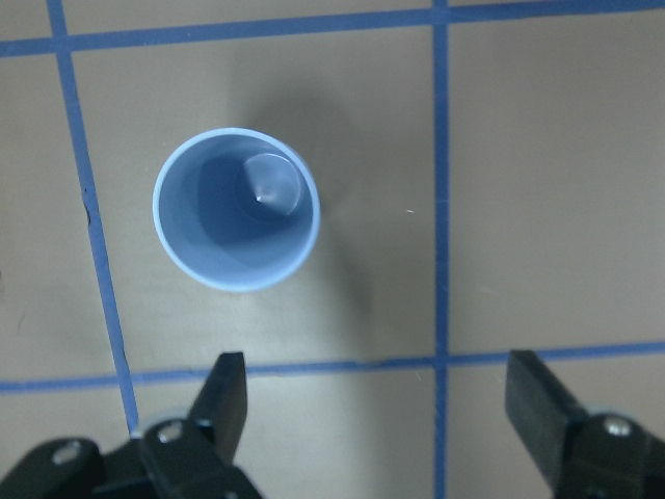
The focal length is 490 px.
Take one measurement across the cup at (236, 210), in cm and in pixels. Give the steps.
Real size ≈ 7.8 cm
Endpoints: (236, 128), (236, 291)
Size in the image = 291 - 128 = 163 px
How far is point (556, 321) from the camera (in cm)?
35.4
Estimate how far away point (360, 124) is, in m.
0.319
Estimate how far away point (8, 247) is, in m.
0.338
